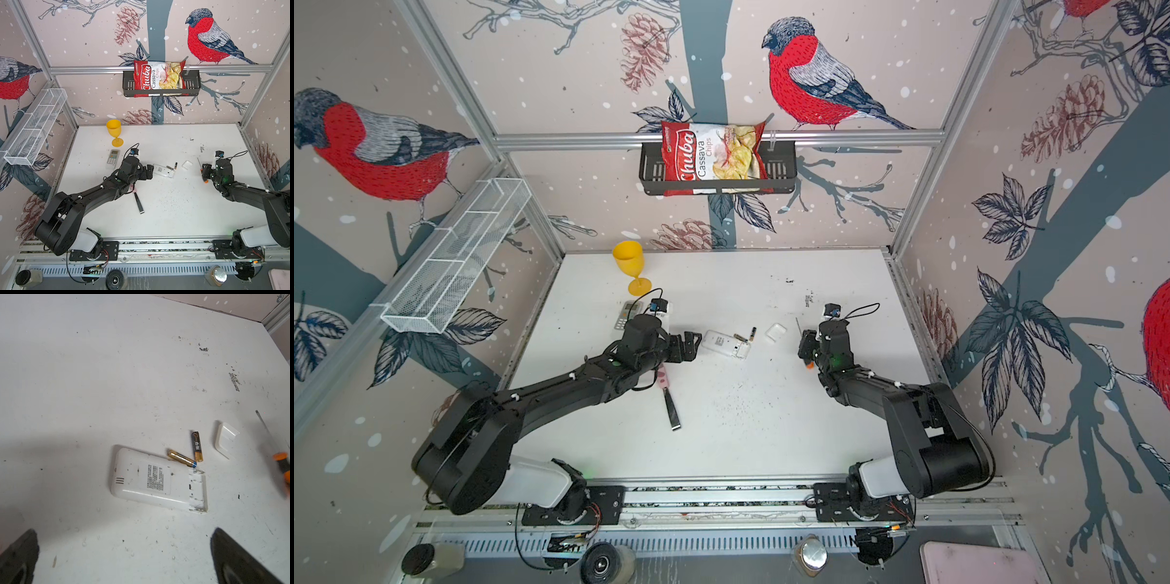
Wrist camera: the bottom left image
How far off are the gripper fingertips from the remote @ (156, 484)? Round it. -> 12 cm in a straight line.
